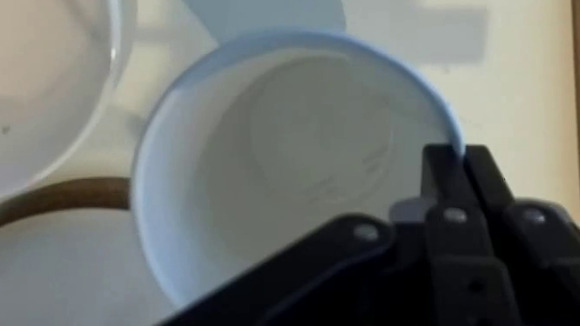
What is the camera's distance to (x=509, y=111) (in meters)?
0.33

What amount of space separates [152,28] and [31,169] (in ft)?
0.28

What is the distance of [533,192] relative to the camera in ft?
1.18

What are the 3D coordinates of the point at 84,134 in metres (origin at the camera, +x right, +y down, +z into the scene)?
(-0.086, -0.013, 0.277)

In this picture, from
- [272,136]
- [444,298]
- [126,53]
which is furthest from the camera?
[126,53]

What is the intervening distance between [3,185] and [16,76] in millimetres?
55

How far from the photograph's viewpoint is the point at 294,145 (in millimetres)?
263

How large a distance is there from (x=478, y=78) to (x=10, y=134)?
23.1 centimetres

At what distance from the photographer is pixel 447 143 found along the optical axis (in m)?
0.17

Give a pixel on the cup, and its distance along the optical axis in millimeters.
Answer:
(298,151), 264 millimeters

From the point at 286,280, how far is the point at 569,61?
0.883 ft

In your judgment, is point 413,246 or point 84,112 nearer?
point 413,246

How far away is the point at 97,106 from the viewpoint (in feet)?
0.90

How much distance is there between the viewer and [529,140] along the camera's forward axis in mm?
342

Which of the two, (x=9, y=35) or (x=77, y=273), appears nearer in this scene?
(x=77, y=273)

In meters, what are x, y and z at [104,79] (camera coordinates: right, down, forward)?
(-0.078, -0.036, 0.274)

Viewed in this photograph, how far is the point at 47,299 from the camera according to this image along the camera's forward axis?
10.33 inches

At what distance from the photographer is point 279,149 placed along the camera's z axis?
0.865 feet
